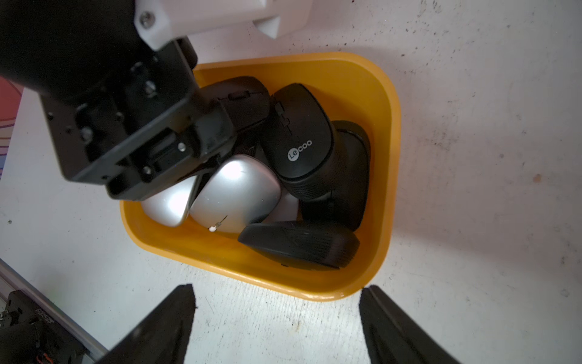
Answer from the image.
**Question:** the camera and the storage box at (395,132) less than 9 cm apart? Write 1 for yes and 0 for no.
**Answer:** 0

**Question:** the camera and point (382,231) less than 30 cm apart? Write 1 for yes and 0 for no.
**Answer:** 1

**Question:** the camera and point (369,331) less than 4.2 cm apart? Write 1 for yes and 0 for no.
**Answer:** 0

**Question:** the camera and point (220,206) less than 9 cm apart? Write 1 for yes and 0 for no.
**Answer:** 0

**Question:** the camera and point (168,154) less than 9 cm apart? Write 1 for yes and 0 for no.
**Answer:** 0

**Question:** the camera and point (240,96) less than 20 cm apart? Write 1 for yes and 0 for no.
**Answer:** 1

